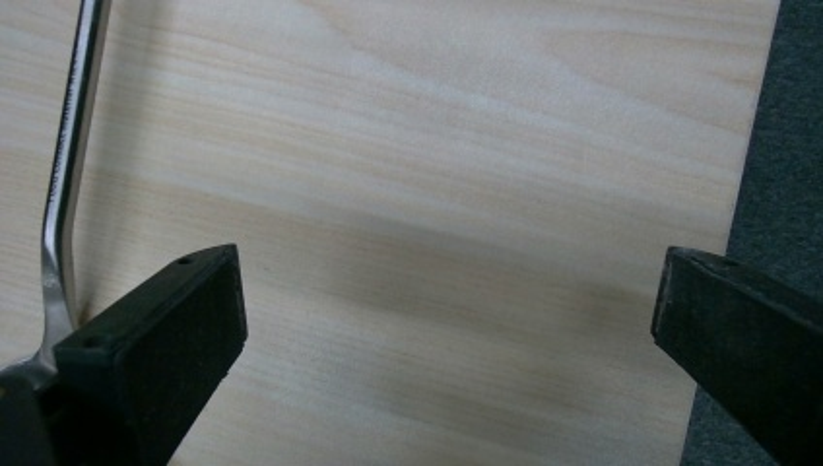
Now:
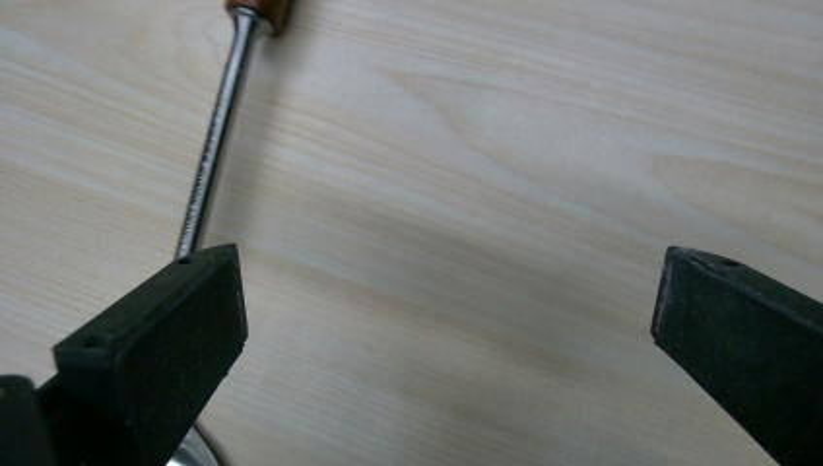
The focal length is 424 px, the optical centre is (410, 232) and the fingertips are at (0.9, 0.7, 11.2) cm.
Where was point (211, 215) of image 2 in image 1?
[85, 160]
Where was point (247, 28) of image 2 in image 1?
out of view
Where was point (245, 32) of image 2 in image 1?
out of view
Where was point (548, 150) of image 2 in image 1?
[437, 41]
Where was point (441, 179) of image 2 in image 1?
[329, 85]
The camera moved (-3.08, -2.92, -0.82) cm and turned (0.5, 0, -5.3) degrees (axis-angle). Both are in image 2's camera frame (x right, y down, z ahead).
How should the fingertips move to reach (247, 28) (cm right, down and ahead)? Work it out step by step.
In image 1: out of view, so can't triangulate
Depth ≈ 13.5 cm
Right of the camera ≈ -5.3 cm
Down from the camera ≈ -6.6 cm
Offset = (right, down, depth) - fingertips = (-5.3, -6.6, 13.5) - (0.9, 0.7, 11.2) = (-6.2, -7.3, 2.3) cm
Between the fingers? no
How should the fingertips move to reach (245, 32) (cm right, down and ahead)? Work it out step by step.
In image 1: out of view, so can't triangulate
Depth ≈ 13.6 cm
Right of the camera = (x - centre x) · depth / focal length = (245 - 410) · 13.6 / 424 = -5.3 cm
Down from the camera = (y - centre y) · depth / focal length = (32 - 232) · 13.6 / 424 = -6.4 cm
Offset = (right, down, depth) - fingertips = (-5.3, -6.4, 13.6) - (0.9, 0.7, 11.2) = (-6.2, -7.1, 2.4) cm
Between the fingers? no
